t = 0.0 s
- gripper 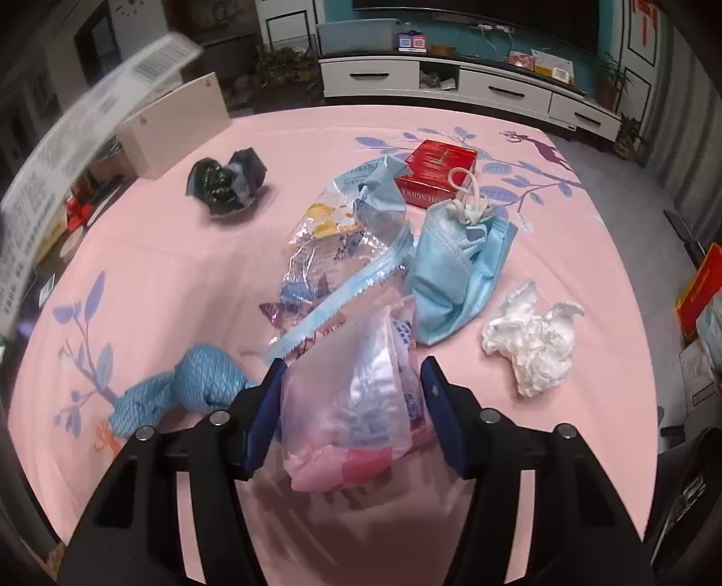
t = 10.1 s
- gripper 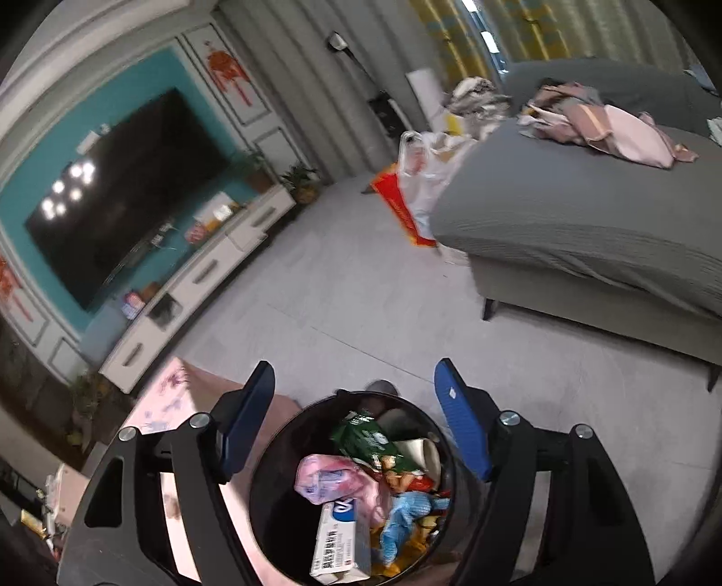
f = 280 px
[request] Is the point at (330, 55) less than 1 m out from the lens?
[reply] no
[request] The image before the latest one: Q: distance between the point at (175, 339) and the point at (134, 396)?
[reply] 0.063 m
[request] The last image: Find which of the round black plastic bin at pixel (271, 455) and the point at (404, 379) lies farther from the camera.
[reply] the point at (404, 379)
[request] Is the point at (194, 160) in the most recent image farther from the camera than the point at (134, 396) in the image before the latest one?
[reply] yes
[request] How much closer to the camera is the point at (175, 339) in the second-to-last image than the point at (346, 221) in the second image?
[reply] 1.556 m
